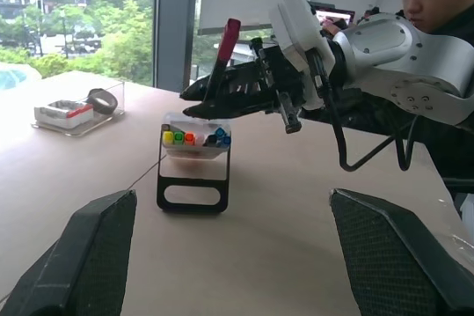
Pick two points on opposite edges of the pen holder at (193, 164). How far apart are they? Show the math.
Actual size ≈ 9.8 cm
Edge pixels: (191, 213), (196, 118)
Size in the image = sqrt((196 - 191)^2 + (213 - 118)^2) = 95 px
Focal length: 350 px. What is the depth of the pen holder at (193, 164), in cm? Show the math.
Depth = focal length * actual size / size in the image = 350 * 9.8 / 95 = 36.1 cm
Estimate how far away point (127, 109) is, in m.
0.61
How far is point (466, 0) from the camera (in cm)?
80.5
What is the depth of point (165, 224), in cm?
35.1
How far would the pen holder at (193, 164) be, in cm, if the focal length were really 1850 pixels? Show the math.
Depth = focal length * actual size / size in the image = 1850 * 9.8 / 95 = 190.8 cm
